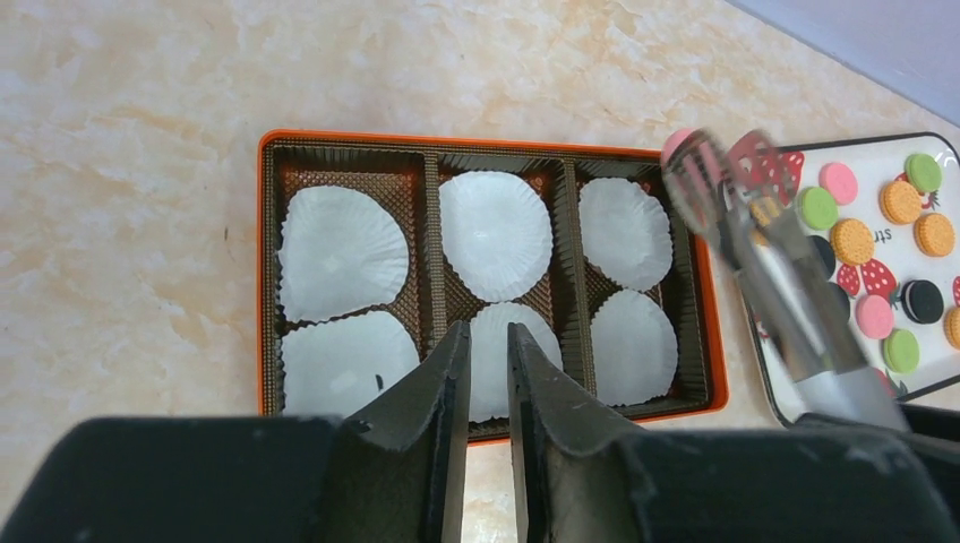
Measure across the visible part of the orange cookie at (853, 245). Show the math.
Real size ≈ 4.7 cm
Opposite edges: (853, 220), (853, 265)
Size in pixels = 265 − 220 = 45 px
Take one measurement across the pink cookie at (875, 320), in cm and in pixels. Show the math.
Real size ≈ 4.4 cm
Opposite edges: (875, 295), (875, 338)
Size in pixels = 338 − 295 = 43 px
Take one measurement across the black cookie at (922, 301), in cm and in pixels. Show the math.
Real size ≈ 4.7 cm
Opposite edges: (922, 279), (922, 324)
Size in pixels = 324 − 279 = 45 px
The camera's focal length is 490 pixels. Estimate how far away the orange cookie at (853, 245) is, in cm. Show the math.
Depth = focal length × real size / size in pixels = 490 × 4.7 / 45 = 51.2 cm
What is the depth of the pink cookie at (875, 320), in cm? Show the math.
Depth = focal length × real size / size in pixels = 490 × 4.4 / 43 = 50.1 cm
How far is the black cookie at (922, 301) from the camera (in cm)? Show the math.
Depth = focal length × real size / size in pixels = 490 × 4.7 / 45 = 51.2 cm
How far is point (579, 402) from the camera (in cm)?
8.7
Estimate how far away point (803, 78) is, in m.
0.522
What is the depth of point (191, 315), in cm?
31.5
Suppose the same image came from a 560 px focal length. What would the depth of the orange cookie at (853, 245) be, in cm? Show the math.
Depth = focal length × real size / size in pixels = 560 × 4.7 / 45 = 58.5 cm
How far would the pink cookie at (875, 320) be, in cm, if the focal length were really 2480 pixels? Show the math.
Depth = focal length × real size / size in pixels = 2480 × 4.4 / 43 = 253.8 cm
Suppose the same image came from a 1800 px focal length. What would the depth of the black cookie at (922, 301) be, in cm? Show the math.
Depth = focal length × real size / size in pixels = 1800 × 4.7 / 45 = 188.0 cm
